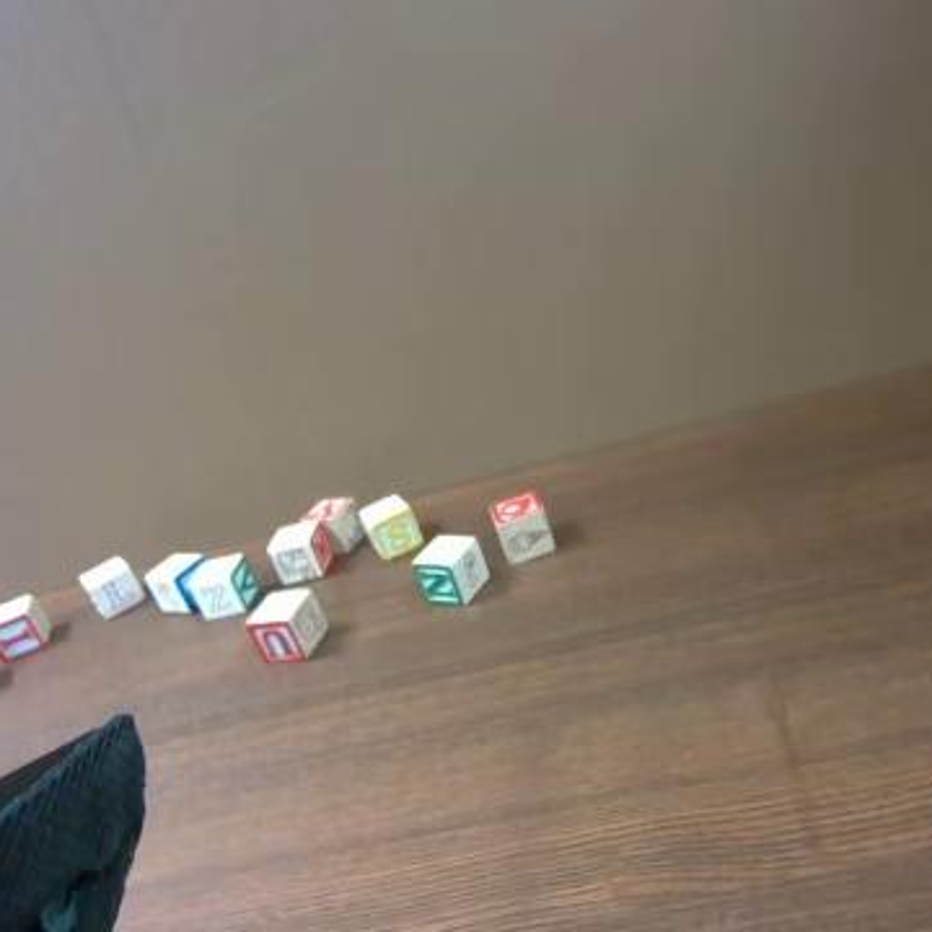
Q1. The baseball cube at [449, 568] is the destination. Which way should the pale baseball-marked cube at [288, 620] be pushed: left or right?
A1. Right.

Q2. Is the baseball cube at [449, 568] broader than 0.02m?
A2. Yes.

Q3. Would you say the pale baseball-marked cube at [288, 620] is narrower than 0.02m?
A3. No.

